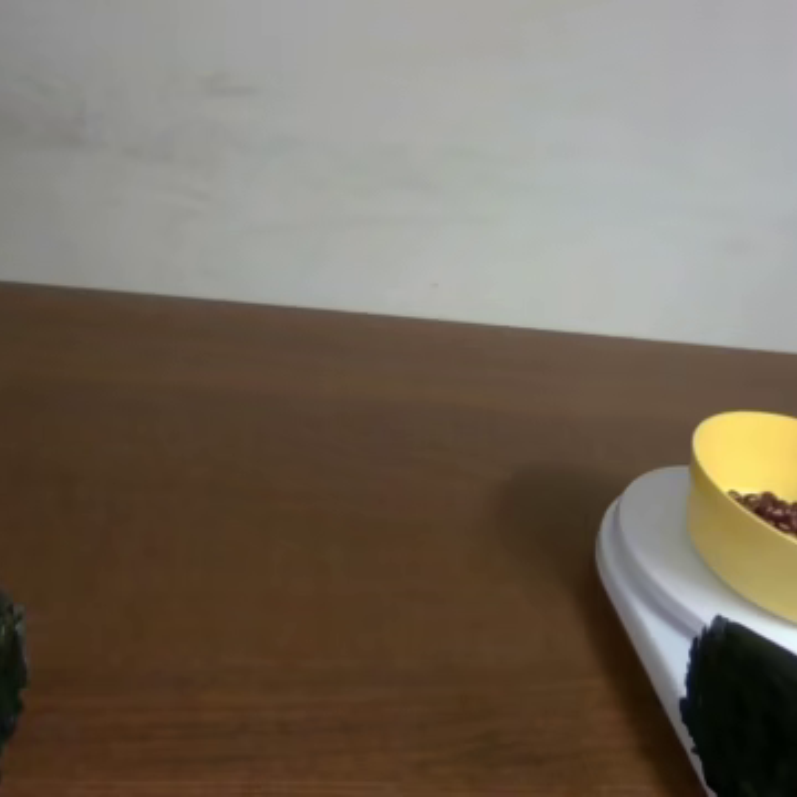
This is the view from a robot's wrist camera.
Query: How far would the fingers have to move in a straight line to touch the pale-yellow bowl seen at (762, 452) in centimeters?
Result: 34.5 cm
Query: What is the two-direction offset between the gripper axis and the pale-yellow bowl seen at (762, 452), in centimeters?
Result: right 20.5 cm / down 11.6 cm
